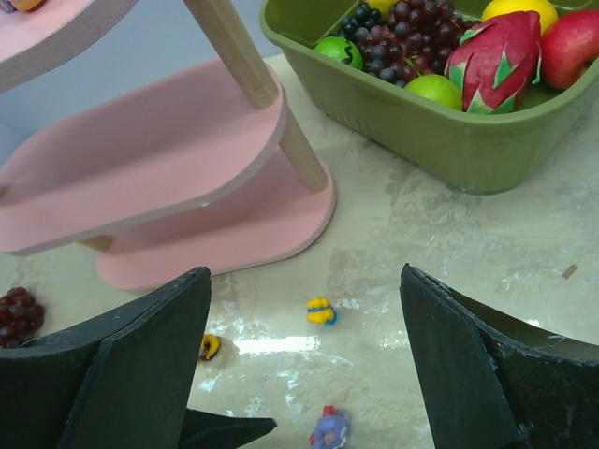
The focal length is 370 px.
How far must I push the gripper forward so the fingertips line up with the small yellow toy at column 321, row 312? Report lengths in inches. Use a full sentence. The fingertips would draw even with the small yellow toy at column 321, row 312 after a forward move of 4.1 in.
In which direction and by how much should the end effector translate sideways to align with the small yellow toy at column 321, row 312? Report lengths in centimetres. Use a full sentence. The sideways correction needed to align the end effector with the small yellow toy at column 321, row 312 is 1.7 cm right.
